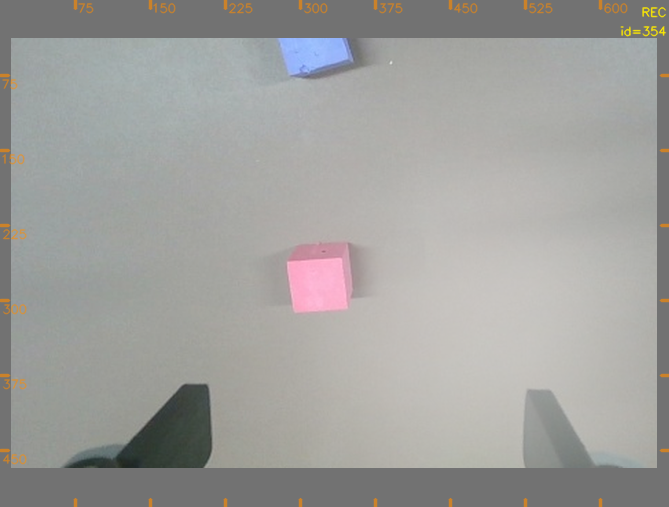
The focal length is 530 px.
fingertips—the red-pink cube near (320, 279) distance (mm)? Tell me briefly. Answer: My estimate: 410 millimetres.
